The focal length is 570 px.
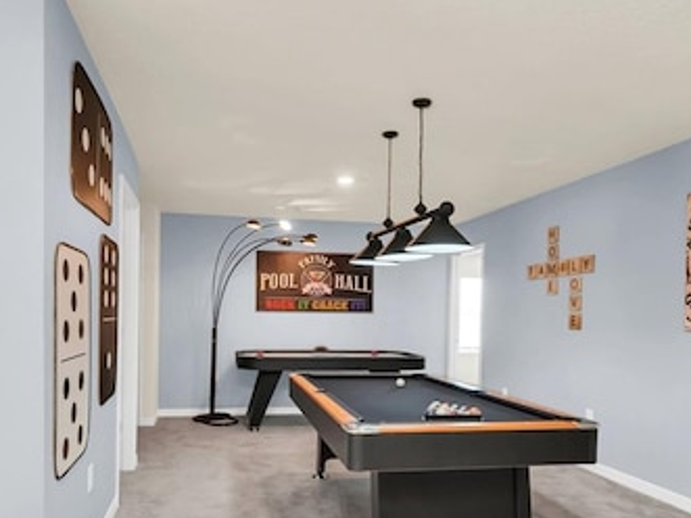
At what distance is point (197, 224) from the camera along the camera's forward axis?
6734 millimetres

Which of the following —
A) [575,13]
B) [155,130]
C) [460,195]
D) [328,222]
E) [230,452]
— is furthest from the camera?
[328,222]

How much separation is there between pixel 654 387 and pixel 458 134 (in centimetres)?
224

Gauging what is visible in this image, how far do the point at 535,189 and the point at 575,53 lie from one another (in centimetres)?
292

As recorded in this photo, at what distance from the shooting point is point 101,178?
9.07 ft

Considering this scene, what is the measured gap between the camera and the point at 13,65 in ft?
5.86

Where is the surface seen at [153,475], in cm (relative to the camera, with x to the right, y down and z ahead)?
(-144, 162, 411)

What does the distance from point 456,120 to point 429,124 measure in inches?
6.6

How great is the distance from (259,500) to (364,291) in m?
3.83

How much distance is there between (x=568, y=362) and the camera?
502 cm

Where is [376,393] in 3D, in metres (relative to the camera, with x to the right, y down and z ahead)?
(0.19, 0.88, 3.68)

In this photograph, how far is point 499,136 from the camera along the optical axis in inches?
154

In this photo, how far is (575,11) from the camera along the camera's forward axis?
2324 mm

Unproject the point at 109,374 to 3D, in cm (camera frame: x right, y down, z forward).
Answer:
(-130, 64, 305)

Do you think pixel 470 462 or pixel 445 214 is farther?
pixel 445 214

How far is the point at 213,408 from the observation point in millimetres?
6358

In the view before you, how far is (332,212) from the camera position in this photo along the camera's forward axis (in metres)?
6.64

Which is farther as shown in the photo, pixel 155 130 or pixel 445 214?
pixel 155 130

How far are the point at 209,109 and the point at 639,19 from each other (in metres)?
2.19

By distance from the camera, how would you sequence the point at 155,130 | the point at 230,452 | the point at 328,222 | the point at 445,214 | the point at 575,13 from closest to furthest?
the point at 575,13
the point at 445,214
the point at 155,130
the point at 230,452
the point at 328,222

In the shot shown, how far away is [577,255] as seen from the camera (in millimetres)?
5016

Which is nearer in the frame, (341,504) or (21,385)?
(21,385)

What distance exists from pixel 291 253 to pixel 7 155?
5246 mm
